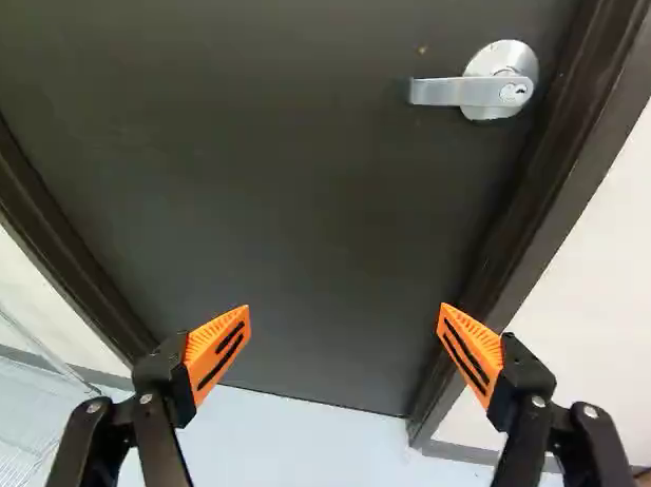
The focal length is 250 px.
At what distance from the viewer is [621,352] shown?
0.388 m

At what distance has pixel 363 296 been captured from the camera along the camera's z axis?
1.713ft

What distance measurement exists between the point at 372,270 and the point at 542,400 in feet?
1.248

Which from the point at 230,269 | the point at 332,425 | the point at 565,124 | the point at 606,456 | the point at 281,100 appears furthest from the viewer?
the point at 332,425

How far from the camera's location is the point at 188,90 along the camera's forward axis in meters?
0.372

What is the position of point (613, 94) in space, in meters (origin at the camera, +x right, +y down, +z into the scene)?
(0.258, -0.135, 0.208)

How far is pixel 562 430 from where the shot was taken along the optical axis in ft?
0.298

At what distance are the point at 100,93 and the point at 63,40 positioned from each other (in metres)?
0.076

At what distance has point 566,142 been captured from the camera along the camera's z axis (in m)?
0.256

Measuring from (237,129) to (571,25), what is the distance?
41.8cm

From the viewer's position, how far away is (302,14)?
0.984 ft

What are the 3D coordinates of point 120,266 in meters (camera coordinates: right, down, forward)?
(-0.495, 0.056, 0.625)

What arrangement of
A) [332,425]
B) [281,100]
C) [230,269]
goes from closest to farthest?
[281,100] < [230,269] < [332,425]

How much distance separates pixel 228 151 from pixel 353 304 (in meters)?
0.374

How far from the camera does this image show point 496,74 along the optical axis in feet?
0.907

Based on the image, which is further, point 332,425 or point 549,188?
point 332,425

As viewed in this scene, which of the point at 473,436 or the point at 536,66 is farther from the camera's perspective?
the point at 473,436

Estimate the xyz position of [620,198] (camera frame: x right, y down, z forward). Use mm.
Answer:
(360, -55, 281)

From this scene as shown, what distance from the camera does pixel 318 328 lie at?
61.0 cm

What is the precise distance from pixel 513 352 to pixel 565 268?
1.110 ft

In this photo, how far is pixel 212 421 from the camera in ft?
2.639

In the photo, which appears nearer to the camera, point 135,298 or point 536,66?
point 536,66

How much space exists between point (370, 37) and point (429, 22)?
6.6cm
